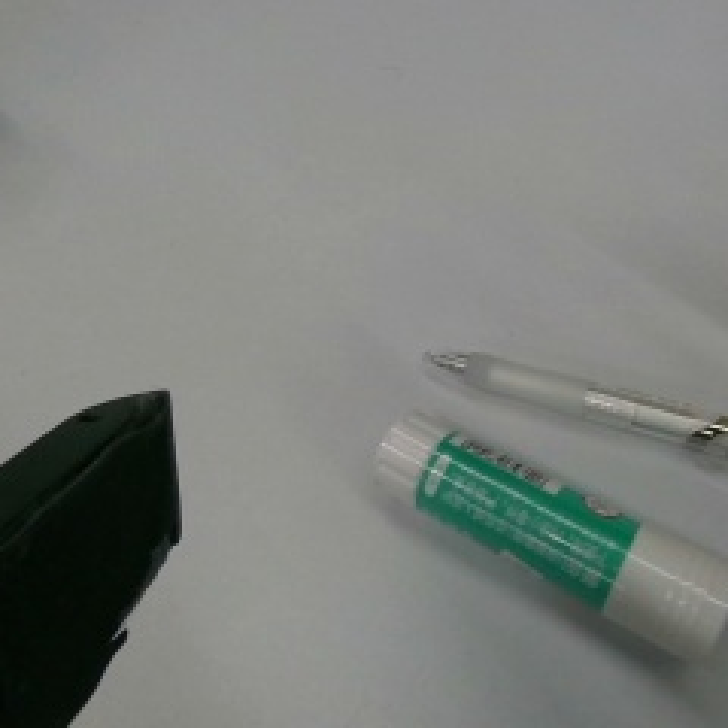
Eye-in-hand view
Before I go further, how long is the glue stick near x=653, y=583, in cm?
Answer:
9.6 centimetres.
Would a ruler show the glue stick near x=653, y=583 as wider than 1 centimetre?
Answer:
Yes.
For this image, determine the depth of the glue stick near x=653, y=583. (Unit: cm)
Answer:
15.6 centimetres.
